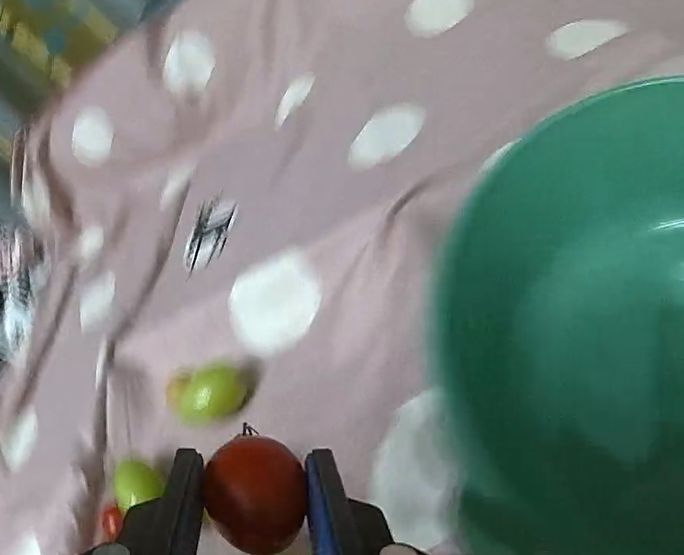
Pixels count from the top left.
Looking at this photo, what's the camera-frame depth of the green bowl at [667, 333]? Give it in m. 0.182 meters
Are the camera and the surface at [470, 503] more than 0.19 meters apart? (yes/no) No
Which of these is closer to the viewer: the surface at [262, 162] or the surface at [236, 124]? The surface at [262, 162]
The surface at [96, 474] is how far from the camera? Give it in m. 0.305 meters
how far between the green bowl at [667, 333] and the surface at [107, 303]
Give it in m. 0.526 meters
